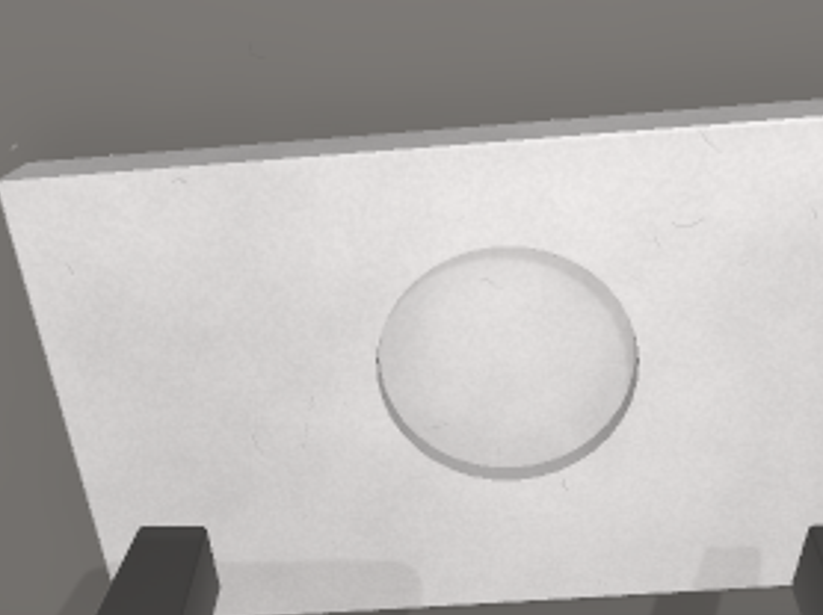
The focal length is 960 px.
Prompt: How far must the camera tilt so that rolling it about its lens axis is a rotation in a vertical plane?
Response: 66 degrees

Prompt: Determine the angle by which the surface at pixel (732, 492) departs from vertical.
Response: 90 degrees

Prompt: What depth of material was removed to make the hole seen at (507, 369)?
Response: 4mm

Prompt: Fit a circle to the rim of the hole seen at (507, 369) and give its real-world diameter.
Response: 37mm

